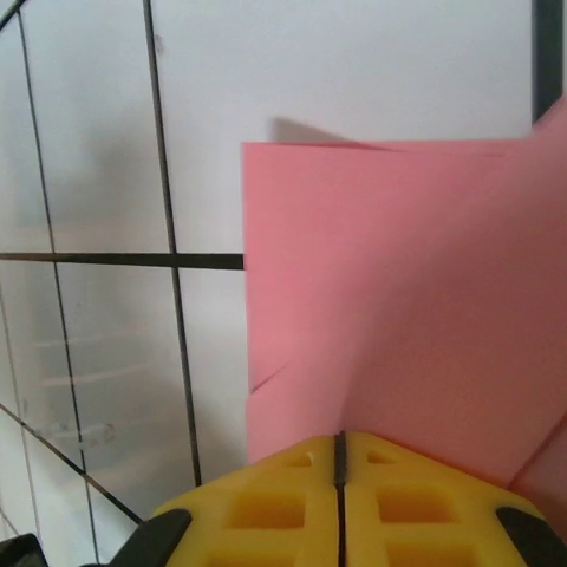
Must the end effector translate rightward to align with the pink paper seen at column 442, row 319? Yes
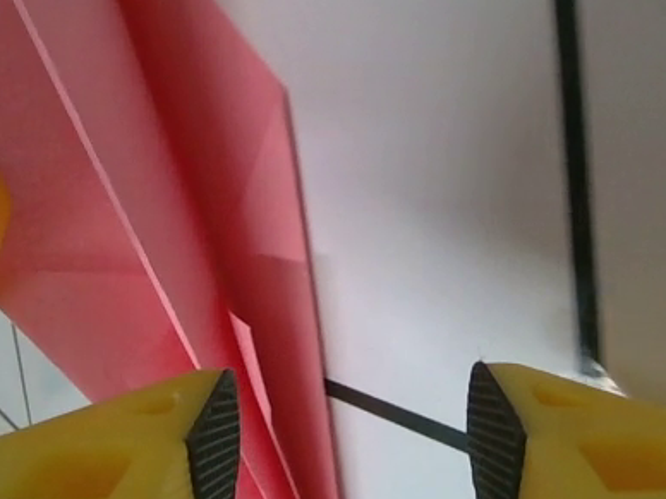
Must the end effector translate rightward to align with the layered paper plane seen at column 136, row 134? No
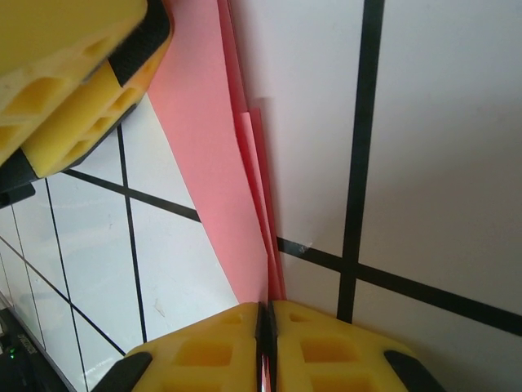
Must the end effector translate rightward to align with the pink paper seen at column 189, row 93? No
